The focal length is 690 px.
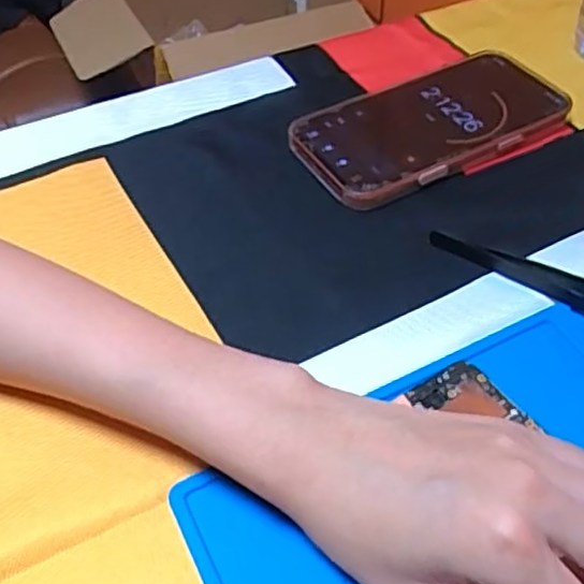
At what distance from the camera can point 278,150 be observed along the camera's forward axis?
410mm

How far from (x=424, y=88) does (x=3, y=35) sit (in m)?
0.917

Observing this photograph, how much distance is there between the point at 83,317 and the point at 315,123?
20.3cm

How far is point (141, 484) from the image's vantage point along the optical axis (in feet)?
0.894

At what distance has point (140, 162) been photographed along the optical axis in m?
0.418

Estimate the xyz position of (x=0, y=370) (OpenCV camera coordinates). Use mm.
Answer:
(-118, 32, 283)

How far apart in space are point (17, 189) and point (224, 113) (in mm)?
135

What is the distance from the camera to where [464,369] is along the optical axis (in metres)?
0.296

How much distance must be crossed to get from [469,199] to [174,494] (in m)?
0.227

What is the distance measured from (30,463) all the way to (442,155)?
0.863 ft

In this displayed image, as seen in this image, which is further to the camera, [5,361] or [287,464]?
[5,361]

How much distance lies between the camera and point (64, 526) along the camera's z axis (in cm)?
26.1

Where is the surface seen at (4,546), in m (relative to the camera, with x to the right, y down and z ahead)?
(-0.105, 0.093, 0.256)

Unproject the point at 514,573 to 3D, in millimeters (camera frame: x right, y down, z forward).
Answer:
(62, 78, 191)

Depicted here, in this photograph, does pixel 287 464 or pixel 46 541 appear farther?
pixel 46 541

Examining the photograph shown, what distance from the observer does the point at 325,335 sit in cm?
31.8

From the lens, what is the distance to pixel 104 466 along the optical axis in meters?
0.278

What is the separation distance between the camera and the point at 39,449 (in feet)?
0.938

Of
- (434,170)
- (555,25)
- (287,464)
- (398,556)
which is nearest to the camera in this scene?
(398,556)

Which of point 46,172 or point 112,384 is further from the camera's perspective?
point 46,172

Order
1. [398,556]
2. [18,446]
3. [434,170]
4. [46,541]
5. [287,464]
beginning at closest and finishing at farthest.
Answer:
[398,556] → [287,464] → [46,541] → [18,446] → [434,170]

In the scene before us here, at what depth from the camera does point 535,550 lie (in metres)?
0.191
